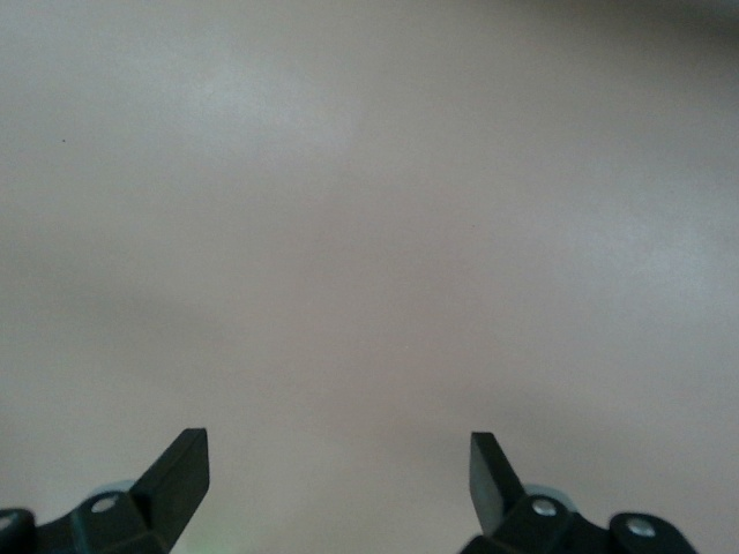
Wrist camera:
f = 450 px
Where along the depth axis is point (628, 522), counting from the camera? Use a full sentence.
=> By my estimate, point (628, 522) is 9.8 centimeters from the camera.
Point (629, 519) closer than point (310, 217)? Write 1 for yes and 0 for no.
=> 1
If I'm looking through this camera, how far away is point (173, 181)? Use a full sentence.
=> Point (173, 181) sits 55.8 centimeters from the camera.
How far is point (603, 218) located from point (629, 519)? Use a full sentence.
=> The estimated distance from point (629, 519) to point (603, 218) is 50.0 centimeters.
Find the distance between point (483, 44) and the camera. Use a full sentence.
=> The distance between the lens and point (483, 44) is 51.9 centimeters.
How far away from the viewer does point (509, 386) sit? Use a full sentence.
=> The distance between the lens and point (509, 386) is 55.9 centimeters.
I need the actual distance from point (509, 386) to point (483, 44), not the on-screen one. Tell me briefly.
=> Straight-line distance, point (509, 386) to point (483, 44): 41.3 centimeters.
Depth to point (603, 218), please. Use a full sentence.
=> Point (603, 218) is at a depth of 53.2 centimeters.
